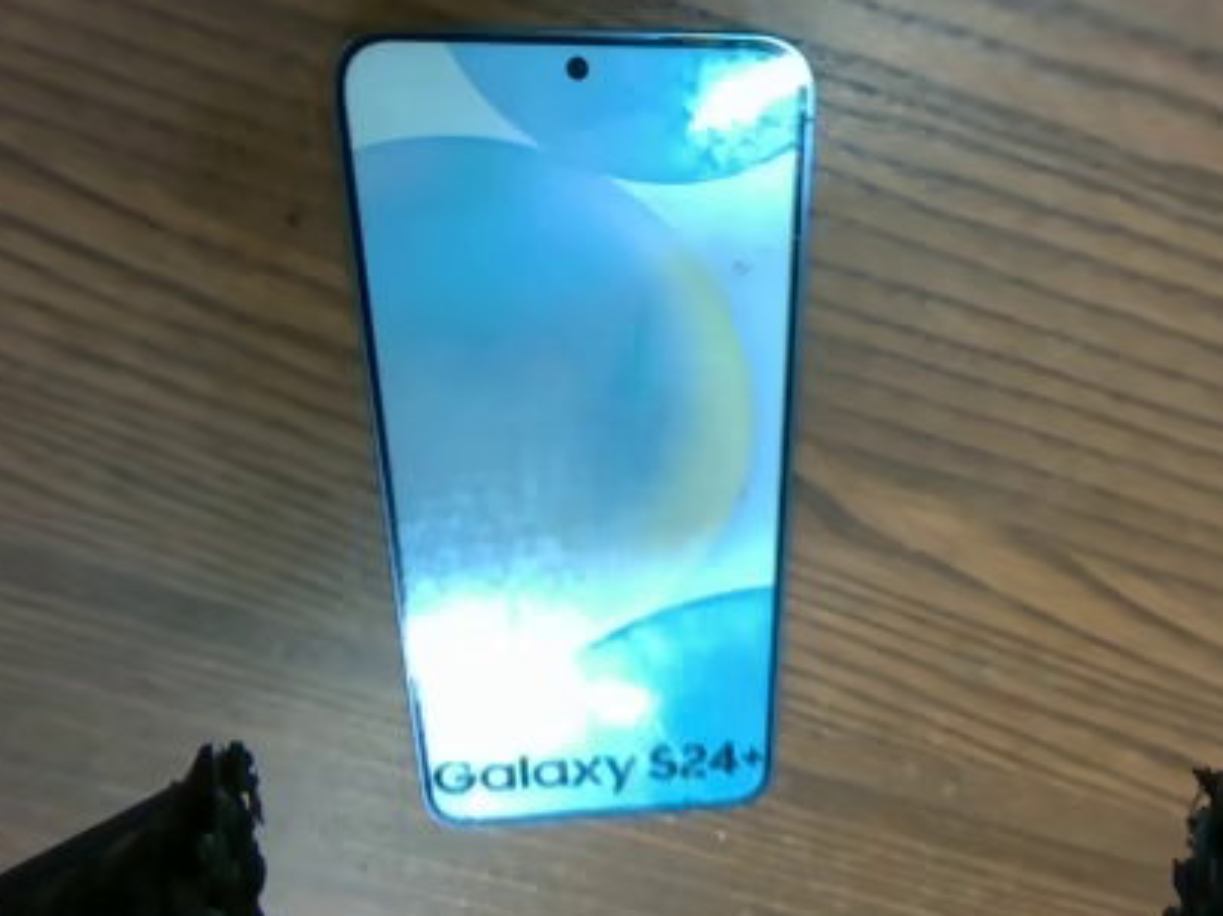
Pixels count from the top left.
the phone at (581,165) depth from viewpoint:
16 cm.
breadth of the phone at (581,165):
7 cm.
